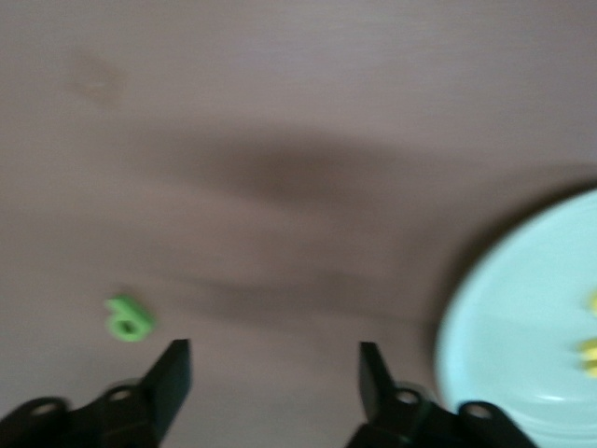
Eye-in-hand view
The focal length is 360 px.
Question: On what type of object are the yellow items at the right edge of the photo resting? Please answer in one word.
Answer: Plate

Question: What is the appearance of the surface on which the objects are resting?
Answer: The objects are resting on a plain, greyish-brown surface.

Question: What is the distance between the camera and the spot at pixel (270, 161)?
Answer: 8.1 in.

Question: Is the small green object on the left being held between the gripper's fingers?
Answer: No, the small green object is not being held by the gripper.

